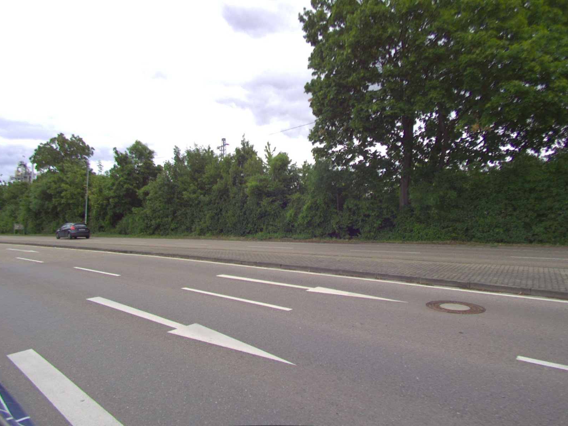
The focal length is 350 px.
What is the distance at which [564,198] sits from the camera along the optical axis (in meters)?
15.3

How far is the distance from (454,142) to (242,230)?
47.5 ft

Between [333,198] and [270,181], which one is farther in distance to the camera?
[270,181]

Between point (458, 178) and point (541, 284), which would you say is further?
point (458, 178)

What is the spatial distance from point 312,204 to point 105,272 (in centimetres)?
1403

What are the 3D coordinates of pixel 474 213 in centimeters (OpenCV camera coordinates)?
(924, 2, 1747)

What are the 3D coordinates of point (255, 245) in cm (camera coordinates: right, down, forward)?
(-160, 176, 1963)

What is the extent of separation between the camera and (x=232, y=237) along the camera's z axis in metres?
25.7

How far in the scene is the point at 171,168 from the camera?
3139 centimetres

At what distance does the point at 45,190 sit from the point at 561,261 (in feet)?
160

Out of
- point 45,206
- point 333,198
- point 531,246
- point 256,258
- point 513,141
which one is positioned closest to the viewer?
point 256,258

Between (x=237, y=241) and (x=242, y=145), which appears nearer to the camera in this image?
(x=237, y=241)

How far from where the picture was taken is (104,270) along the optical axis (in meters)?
10.5

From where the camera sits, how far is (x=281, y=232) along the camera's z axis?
23518 millimetres

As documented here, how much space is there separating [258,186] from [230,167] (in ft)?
13.9

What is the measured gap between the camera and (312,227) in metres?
22.6

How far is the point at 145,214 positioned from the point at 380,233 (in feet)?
73.1

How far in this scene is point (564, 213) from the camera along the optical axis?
15309mm

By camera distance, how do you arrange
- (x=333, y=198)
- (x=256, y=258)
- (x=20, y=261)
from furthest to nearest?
1. (x=333, y=198)
2. (x=20, y=261)
3. (x=256, y=258)

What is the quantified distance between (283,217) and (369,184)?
19.6ft

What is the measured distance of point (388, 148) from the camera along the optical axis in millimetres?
23627

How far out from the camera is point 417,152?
73.8ft

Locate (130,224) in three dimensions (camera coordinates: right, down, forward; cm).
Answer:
(-1495, 113, 3415)
